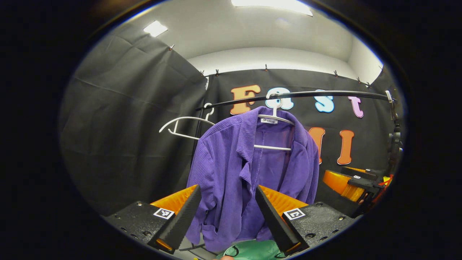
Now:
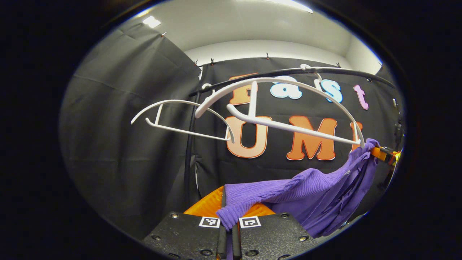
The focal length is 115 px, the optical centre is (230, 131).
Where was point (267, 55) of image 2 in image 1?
[266, 66]
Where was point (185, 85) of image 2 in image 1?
[194, 95]
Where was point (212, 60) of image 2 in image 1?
[217, 71]
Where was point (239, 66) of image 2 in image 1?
[241, 77]
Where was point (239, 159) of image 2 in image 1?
hidden
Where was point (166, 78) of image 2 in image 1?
[177, 90]
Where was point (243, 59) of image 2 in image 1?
[244, 71]
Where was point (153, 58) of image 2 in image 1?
[165, 72]
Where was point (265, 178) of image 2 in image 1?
hidden
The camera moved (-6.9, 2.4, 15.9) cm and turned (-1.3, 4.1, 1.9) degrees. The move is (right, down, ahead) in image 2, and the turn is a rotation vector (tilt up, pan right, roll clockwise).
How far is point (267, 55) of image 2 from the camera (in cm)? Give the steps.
Same point in image 1: (266, 66)
Lens distortion: too large to triangulate
Depth by eye ≈ 79.9 cm
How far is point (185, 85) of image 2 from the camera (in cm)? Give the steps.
Same point in image 1: (194, 95)
Lens distortion: too large to triangulate
Depth by eye ≈ 83.1 cm
